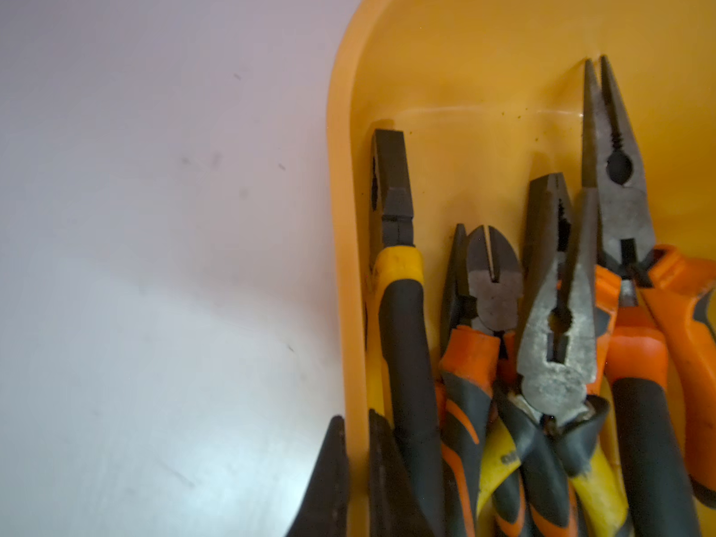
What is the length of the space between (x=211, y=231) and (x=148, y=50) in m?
0.08

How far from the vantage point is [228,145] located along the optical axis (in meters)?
0.13

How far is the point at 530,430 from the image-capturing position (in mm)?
118

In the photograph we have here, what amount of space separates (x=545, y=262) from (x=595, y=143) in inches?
2.10

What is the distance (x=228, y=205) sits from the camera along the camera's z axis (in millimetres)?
133

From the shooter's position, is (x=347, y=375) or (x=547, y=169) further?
(x=547, y=169)

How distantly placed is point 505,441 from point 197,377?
0.13 meters

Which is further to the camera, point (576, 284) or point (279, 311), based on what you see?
point (279, 311)

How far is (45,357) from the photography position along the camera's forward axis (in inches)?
4.91

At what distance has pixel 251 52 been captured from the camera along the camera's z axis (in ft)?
0.43

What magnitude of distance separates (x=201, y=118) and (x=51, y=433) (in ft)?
0.46

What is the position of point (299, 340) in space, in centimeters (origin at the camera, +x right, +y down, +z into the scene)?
(-2.7, 3.1, 13.7)

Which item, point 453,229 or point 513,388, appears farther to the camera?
point 453,229

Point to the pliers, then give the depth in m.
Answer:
(551, 326), 0.117 m

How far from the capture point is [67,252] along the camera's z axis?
12.5 centimetres

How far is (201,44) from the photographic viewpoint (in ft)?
0.43

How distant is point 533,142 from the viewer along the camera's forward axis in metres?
0.15

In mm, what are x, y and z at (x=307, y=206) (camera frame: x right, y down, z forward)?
(-23, -27, 137)
